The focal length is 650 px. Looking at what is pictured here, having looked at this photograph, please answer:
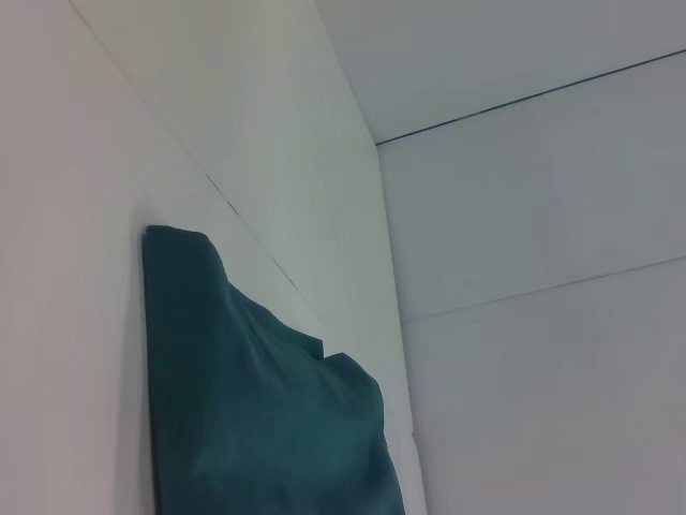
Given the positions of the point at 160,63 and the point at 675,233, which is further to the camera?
the point at 675,233

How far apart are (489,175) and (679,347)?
411 mm

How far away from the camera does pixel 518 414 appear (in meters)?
0.896

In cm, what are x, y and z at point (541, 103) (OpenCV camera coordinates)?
(36.4, -27.9, 116.3)

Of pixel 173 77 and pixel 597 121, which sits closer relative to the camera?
pixel 173 77

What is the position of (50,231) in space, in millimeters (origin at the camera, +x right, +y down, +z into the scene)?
(-123, -13, 284)

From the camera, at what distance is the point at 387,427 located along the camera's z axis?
30.57 inches

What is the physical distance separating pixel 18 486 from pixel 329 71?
848 mm

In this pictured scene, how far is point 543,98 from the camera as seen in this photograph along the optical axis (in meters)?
1.168

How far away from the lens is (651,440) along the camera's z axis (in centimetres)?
82.8

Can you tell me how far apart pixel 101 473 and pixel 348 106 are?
2.893 feet

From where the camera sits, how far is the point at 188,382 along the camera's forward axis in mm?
346

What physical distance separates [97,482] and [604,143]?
1016mm

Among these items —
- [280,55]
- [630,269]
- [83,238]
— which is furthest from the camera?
[630,269]

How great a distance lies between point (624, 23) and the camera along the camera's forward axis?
3.493 ft

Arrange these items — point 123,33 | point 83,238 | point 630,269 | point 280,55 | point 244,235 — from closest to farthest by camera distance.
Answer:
1. point 83,238
2. point 123,33
3. point 244,235
4. point 280,55
5. point 630,269

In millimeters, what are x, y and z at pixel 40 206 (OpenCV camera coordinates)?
(-126, -23, 282)

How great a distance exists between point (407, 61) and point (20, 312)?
94.4cm

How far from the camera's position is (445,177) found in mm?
1163

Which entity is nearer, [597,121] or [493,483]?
[493,483]

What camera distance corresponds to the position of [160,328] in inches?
13.45

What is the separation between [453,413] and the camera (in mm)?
929

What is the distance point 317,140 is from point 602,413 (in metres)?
0.512
